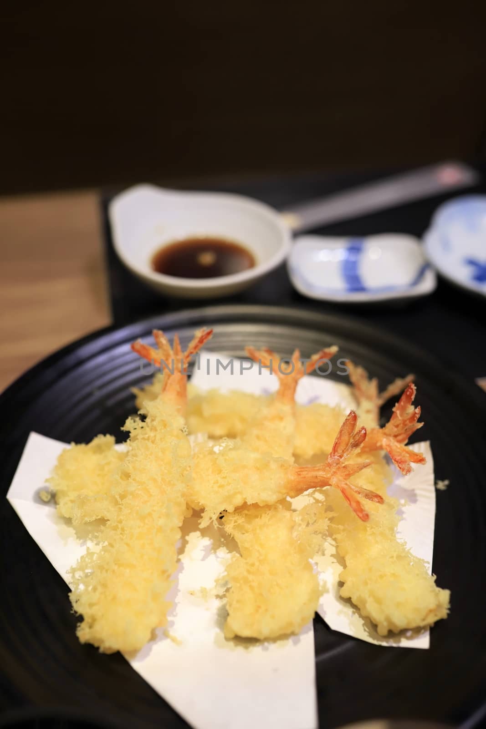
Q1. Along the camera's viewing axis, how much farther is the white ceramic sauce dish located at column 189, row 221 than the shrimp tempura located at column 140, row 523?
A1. 0.210 m

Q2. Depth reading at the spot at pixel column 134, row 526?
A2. 0.312 m

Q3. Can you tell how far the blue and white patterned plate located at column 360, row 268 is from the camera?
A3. 0.508 m

